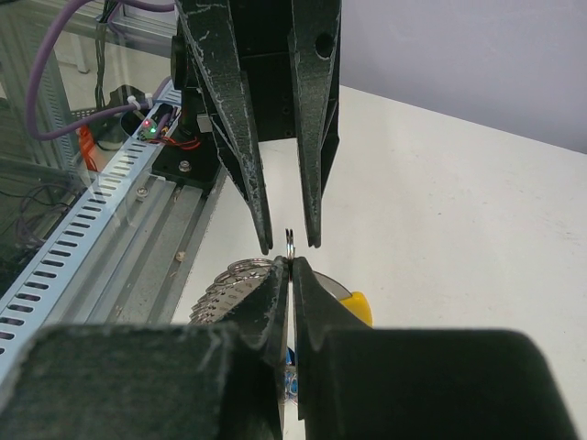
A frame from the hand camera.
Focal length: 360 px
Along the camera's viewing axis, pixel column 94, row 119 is 41.4 centimeters out.
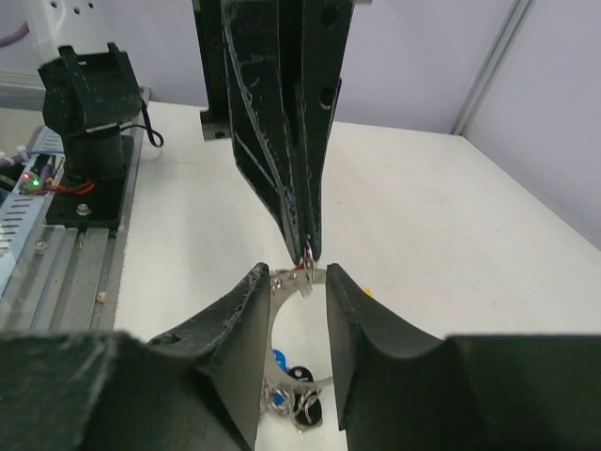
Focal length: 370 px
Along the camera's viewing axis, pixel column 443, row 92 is 84.9 centimeters out.
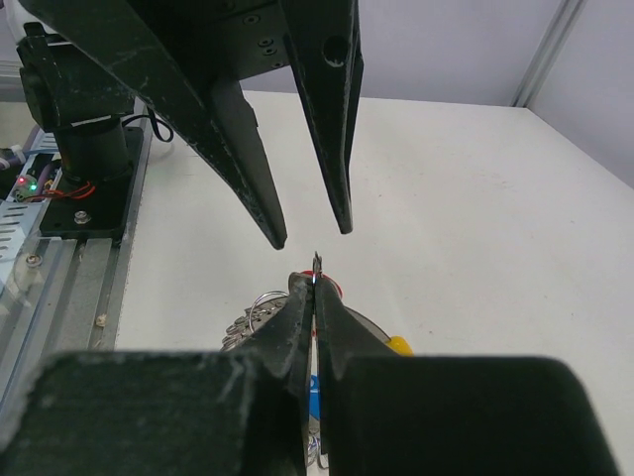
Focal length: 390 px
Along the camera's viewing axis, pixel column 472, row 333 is 34.0 centimeters out.
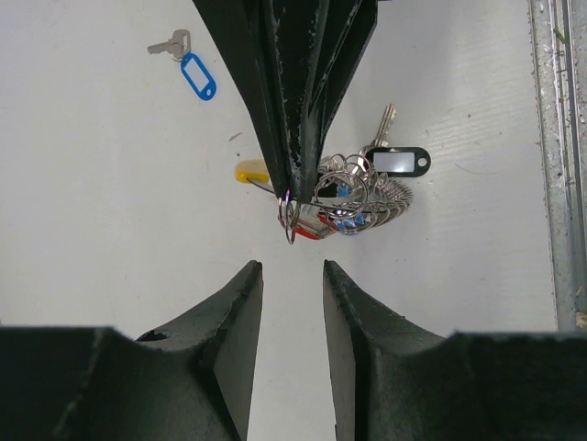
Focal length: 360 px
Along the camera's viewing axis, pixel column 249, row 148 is 32.3 centimeters out.
